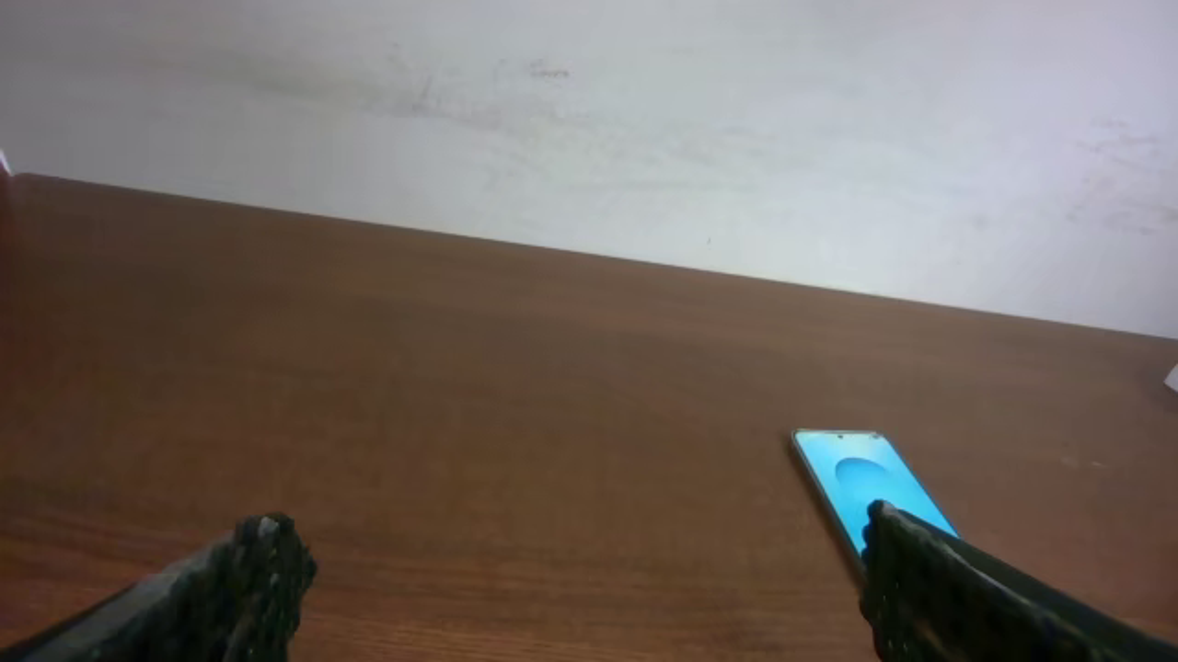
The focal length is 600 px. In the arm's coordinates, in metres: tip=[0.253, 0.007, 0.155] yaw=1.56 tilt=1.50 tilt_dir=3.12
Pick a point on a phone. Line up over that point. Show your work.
Phone: at (860, 475)
Spot straight below the gripper: below the image
Offset right in the image ≈ 0.194 m
Offset up in the image ≈ 0.210 m
Image right, in the arm's axes = (cos(yaw), sin(yaw)) = (cos(1.56), sin(1.56)) = (0.011, 1.000)
Image up, in the arm's axes = (-sin(yaw), cos(yaw)) = (-1.000, 0.011)
Move = offset right × image right + offset up × image up = 0.194 × (0.011, 1.000) + 0.210 × (-1.000, 0.011) = (-0.208, 0.196) m
Goal = tip + move = (0.253, 0.007) + (-0.208, 0.196) = (0.045, 0.203) m
Distance to move = √((-0.208)² + 0.196²) = 0.286 m
Lined up before moving (within 0.02 m)? 0.286 ≥ 0.02, so no
